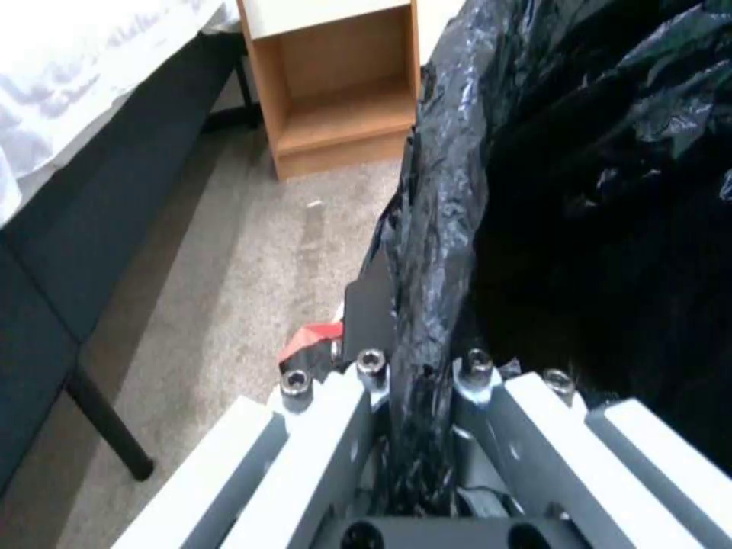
From the camera's viewpoint, the farther of pixel (189, 25) and the black liner located at (427, 266) is pixel (189, 25).
In this image, the depth of pixel (311, 221) is roughly 87.3 centimetres.
The distance between the lens and pixel (590, 161) is 17.5 centimetres.
In the real scene, pixel (189, 25) and the black liner located at (427, 266) are separated by 71.5 centimetres, point to point.
The depth at pixel (294, 473) is 6.7 centimetres.
The photo places pixel (113, 239) at a depth of 49.4 centimetres.
Measured in 3D, the distance from pixel (590, 161) to pixel (294, 473) is 17.5 centimetres.
The camera is separated from pixel (406, 454) by 8.3 centimetres.
